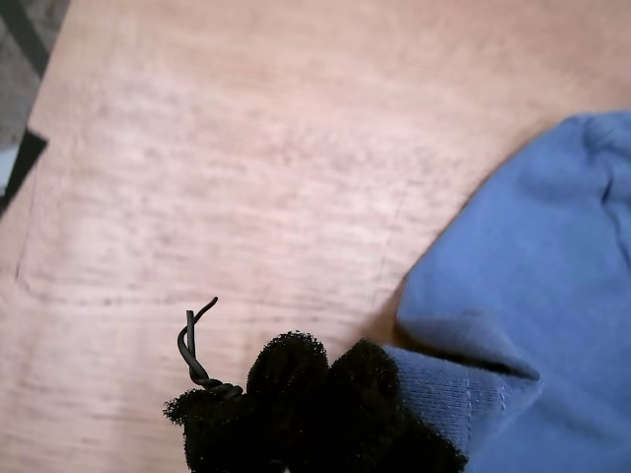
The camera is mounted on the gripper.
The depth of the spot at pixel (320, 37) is sixteen centimetres.
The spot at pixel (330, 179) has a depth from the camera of fourteen centimetres.
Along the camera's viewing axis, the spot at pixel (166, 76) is fourteen centimetres out.
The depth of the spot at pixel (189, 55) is fifteen centimetres.
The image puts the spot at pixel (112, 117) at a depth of fourteen centimetres.
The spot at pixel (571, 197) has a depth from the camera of fifteen centimetres.
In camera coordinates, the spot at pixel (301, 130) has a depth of fifteen centimetres.
